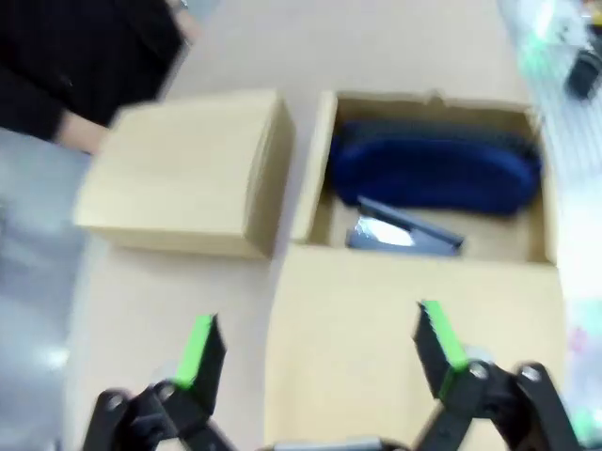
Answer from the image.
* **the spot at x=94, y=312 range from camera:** 42 cm
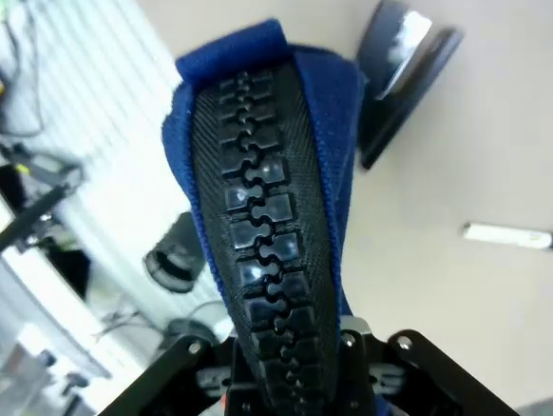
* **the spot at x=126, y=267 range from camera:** 63 cm
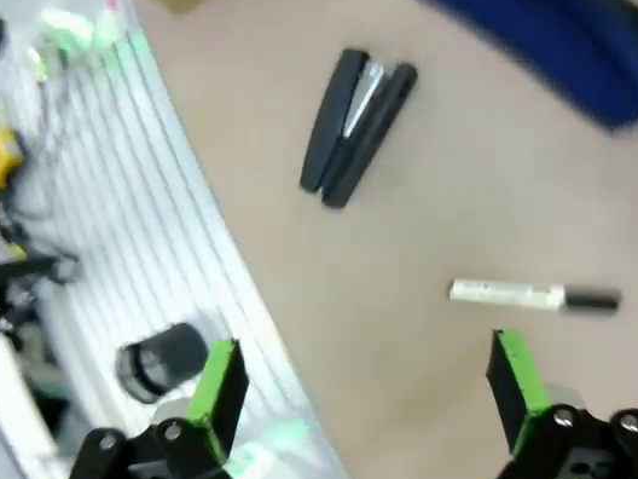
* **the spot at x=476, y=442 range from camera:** 33 cm
